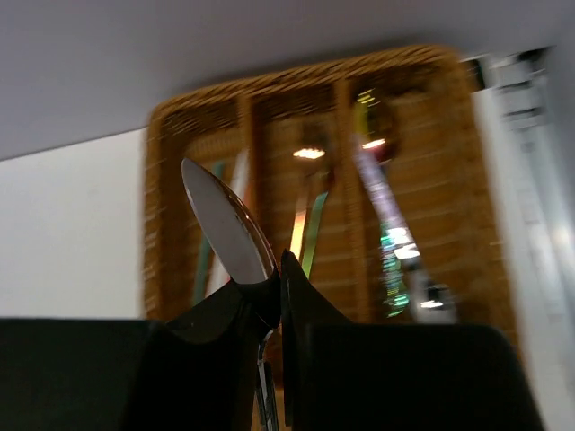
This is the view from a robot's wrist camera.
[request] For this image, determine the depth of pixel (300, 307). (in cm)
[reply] Somewhere near 8.7 cm.
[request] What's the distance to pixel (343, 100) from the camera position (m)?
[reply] I'd estimate 0.304 m.
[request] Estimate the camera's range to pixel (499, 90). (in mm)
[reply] About 351 mm.
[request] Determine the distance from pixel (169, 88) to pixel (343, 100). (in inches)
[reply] My estimate is 6.9 in.
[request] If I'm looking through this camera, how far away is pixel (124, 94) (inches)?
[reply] Around 13.8 in.
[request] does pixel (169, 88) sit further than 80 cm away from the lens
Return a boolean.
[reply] False
